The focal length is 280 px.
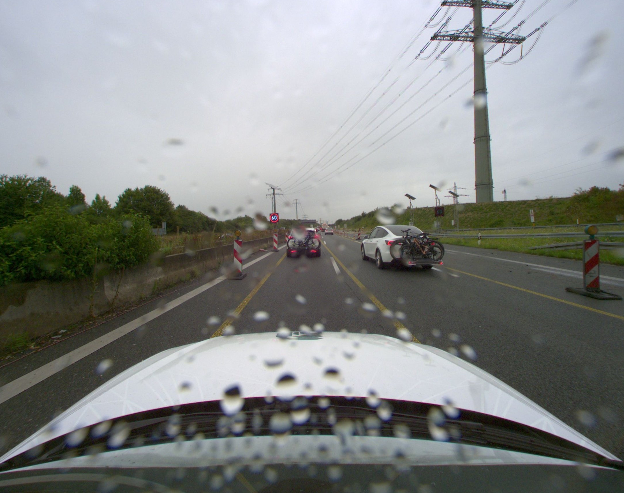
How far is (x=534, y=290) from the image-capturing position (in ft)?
22.3

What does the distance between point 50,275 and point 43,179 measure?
63.3 meters

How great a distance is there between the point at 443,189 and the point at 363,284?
29707mm

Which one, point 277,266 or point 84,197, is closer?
point 277,266

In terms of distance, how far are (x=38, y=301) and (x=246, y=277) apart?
5214 mm

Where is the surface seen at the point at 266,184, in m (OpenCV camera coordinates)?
(-5.61, -7.50, 33.44)

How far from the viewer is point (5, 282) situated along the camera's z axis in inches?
141

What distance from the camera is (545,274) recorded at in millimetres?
8891

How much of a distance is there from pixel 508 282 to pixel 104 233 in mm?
9635

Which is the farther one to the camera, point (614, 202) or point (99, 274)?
point (614, 202)

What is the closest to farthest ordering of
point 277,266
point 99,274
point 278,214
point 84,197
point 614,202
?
1. point 99,274
2. point 277,266
3. point 278,214
4. point 614,202
5. point 84,197

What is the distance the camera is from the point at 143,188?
60106mm

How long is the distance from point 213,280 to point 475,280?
293 inches

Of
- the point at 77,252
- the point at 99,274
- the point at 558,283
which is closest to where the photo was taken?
the point at 77,252

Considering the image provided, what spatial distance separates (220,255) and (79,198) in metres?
56.0

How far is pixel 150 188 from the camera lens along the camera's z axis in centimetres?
6090

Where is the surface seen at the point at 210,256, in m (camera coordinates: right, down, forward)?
(-3.93, 0.38, 10.57)

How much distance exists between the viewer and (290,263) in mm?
12263

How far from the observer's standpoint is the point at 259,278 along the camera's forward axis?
8.56m

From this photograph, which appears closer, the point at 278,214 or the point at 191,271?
the point at 191,271

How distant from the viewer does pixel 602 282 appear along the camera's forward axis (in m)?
7.69

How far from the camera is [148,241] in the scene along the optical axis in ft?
20.8

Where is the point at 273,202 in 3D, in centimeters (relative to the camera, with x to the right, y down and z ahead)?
(-500, -544, 3453)
